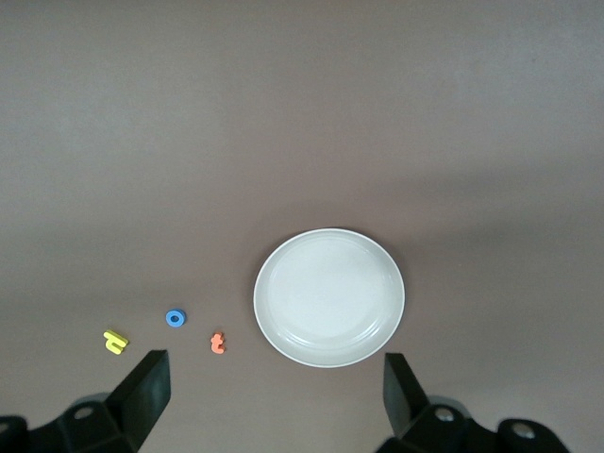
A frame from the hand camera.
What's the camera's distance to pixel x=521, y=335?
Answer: The camera is 52.0 centimetres from pixel x=521, y=335.
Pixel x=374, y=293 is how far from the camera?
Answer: Somewhere near 49.7 centimetres.
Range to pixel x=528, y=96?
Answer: Roughly 44.0 centimetres.
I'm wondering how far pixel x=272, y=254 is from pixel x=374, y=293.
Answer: Just about 15.0 centimetres.
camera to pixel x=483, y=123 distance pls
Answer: Looks like 44.7 centimetres.
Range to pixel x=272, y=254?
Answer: I'd say 46.5 centimetres.
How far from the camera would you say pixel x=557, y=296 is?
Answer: That's 50.5 centimetres.
